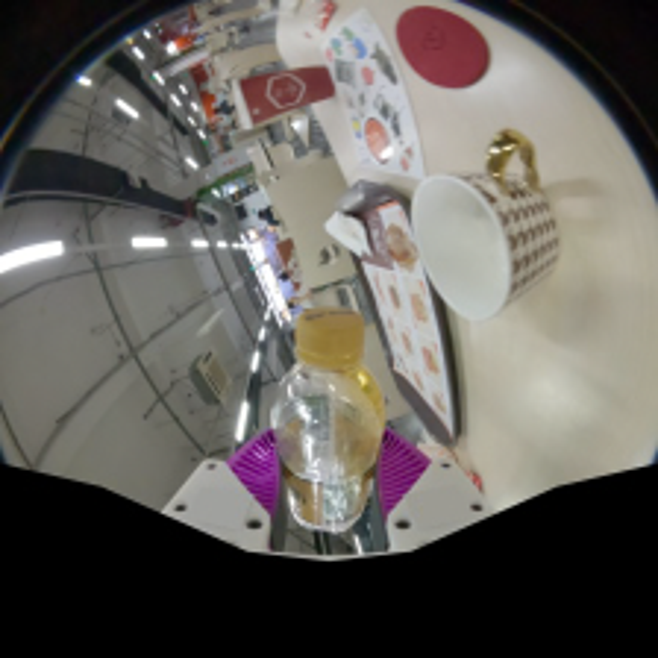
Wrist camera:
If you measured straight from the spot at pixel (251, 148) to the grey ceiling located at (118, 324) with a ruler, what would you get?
374 cm
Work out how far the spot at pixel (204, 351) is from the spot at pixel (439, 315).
586 cm
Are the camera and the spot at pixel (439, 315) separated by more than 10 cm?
yep
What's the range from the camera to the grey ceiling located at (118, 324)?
272 cm
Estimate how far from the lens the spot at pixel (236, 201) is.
640 cm
